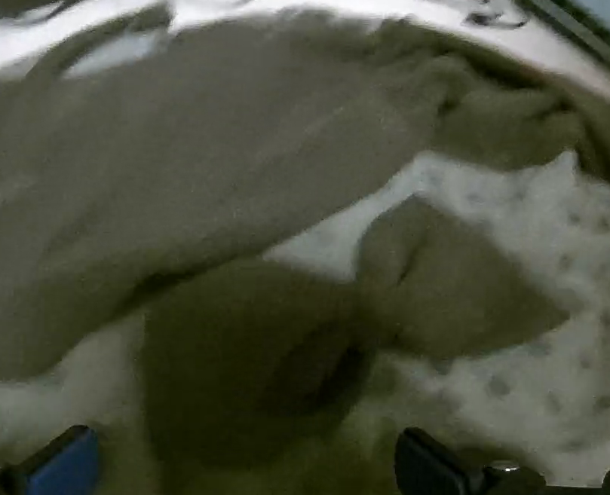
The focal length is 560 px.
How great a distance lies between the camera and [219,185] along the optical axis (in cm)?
19.6

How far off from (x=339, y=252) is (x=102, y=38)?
175mm

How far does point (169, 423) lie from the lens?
0.480 ft

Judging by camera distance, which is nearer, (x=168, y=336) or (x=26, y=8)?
(x=168, y=336)

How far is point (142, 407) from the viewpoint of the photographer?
14.7cm

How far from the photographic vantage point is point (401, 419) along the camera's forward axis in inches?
6.36

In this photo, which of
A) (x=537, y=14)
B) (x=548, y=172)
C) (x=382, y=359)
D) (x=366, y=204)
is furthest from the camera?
(x=537, y=14)

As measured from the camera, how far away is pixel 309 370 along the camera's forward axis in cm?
16.3

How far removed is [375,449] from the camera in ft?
0.506

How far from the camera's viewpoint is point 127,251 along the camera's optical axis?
171 mm

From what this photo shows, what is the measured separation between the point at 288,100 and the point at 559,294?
13.8 cm

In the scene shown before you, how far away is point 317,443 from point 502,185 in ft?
0.474

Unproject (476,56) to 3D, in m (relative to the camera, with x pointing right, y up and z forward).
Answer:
(0.094, 0.105, 0.286)

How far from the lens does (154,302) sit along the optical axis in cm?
16.6

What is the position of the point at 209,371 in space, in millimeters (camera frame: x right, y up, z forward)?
(-27, -35, 157)

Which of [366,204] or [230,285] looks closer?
[230,285]

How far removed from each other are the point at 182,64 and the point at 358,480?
0.196 m

